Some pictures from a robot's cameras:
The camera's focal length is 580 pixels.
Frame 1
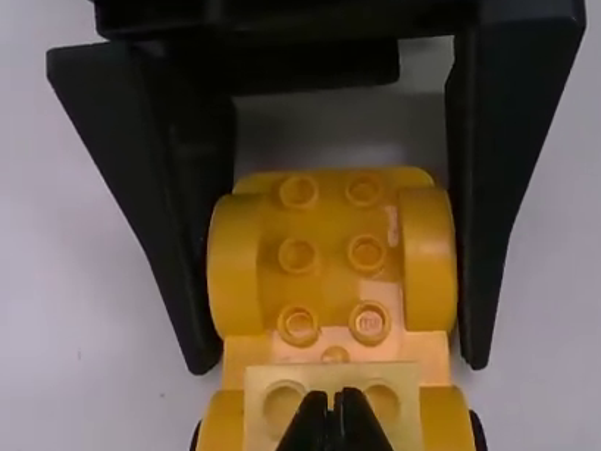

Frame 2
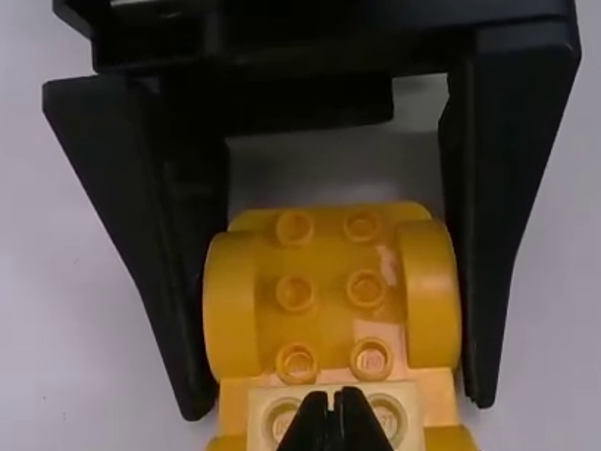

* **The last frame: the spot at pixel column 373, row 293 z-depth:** 13.0 cm.
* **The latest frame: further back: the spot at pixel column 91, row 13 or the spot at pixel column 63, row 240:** The spot at pixel column 63, row 240.
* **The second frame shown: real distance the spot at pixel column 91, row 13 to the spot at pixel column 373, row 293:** 8.3 cm.
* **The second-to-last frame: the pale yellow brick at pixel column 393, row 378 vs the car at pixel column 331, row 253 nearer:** The pale yellow brick.
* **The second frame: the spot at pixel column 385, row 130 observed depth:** 17.7 cm.
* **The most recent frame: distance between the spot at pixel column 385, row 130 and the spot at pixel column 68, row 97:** 9.6 cm.
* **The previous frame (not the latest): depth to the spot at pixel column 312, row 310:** 13.1 cm.
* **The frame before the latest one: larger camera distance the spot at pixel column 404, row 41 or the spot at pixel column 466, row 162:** The spot at pixel column 404, row 41.
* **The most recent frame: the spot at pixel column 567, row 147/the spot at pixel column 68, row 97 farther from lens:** The spot at pixel column 567, row 147.
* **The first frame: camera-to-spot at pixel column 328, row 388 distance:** 10.9 cm.
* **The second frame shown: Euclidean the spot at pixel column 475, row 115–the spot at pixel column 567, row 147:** 7.8 cm.
